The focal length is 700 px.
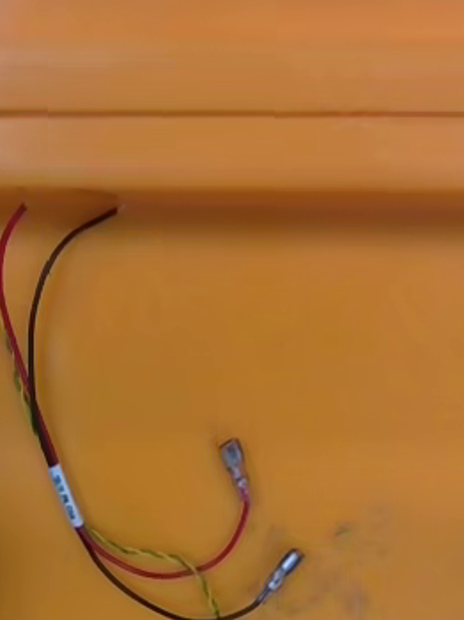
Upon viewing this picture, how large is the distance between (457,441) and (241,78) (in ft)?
0.462

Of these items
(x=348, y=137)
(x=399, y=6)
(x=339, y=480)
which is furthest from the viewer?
(x=339, y=480)

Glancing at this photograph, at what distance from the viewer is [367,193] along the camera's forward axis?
16.6 centimetres

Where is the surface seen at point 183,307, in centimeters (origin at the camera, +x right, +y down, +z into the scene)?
(-1.6, 0.0, 22.9)

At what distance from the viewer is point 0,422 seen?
23.7 centimetres

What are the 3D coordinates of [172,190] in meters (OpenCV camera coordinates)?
(-0.013, -0.027, 0.163)

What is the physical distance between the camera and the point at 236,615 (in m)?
0.239

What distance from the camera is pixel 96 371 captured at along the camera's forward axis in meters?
0.233

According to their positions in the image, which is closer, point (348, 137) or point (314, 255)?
point (348, 137)

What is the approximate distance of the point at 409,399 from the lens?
0.230 meters

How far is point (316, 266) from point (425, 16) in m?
0.078

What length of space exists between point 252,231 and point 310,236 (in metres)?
0.018

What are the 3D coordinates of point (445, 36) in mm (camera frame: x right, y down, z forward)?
(63, -79, 215)

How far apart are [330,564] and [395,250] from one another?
111mm

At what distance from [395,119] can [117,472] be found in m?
0.147

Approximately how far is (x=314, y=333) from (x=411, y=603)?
0.105m

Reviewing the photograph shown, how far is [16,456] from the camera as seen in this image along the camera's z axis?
239 mm

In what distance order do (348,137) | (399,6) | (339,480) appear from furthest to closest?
(339,480), (399,6), (348,137)

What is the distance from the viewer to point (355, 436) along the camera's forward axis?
23.3 cm

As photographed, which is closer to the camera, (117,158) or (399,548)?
(117,158)

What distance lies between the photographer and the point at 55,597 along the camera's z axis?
0.246m

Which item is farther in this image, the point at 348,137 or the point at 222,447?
the point at 222,447

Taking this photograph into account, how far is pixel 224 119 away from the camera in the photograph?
15.8 cm
